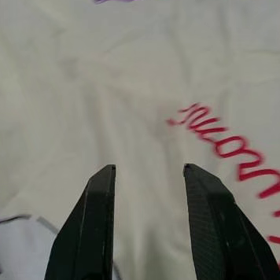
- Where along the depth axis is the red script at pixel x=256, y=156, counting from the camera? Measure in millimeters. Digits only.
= 171
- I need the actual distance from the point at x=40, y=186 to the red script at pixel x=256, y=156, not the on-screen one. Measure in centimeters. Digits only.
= 11.8
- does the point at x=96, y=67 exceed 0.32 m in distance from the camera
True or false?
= False.
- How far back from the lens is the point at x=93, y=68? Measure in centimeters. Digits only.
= 24.1
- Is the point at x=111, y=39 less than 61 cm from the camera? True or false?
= True.
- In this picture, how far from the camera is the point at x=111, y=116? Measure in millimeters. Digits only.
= 203
